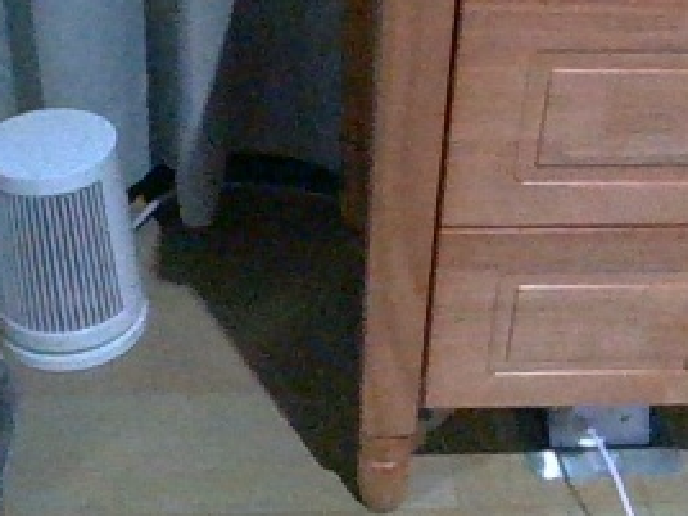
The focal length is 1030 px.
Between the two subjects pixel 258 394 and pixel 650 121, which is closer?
pixel 650 121

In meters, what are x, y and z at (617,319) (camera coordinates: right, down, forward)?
(0.175, 0.039, 0.664)

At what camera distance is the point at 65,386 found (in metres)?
0.877

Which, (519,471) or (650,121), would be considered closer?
(650,121)

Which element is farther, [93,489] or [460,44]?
[93,489]

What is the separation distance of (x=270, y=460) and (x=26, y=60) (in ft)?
1.387

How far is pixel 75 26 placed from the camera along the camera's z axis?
87.9cm

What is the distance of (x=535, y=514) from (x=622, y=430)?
0.109 m

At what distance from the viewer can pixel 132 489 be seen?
0.795m

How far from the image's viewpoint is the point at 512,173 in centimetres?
59.1

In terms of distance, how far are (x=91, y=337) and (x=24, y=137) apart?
0.597ft

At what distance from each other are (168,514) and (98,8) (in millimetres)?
427

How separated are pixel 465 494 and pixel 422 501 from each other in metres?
0.034

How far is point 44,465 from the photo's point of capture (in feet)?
2.652

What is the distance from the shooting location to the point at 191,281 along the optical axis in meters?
0.995

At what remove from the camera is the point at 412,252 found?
61.3 centimetres

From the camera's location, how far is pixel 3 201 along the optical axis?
32.10 inches

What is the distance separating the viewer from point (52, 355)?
2.941ft

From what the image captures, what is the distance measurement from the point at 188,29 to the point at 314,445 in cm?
38.9

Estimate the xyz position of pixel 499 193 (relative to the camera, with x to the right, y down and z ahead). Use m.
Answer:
(0.090, -0.038, 0.600)

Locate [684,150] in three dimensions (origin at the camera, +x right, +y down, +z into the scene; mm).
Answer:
(195, -62, 586)
